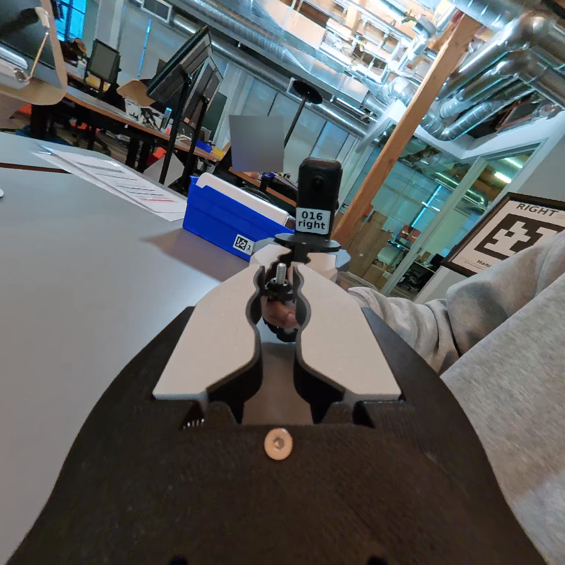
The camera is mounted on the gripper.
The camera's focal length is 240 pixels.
Could you estimate how far the spot at [442, 229] is from the camera in inches? Number only. 158.8
Find the depth of the spot at [0, 353]. Give it in inches. Number only. 6.0
For this image, determine the depth of the spot at [527, 287]. Give it in inches. Number only. 11.6
hey which is further back, the spot at [313, 15] or the spot at [254, 340] spot at [313, 15]
What's the camera's distance to the spot at [127, 307] in inches? Number only. 9.3
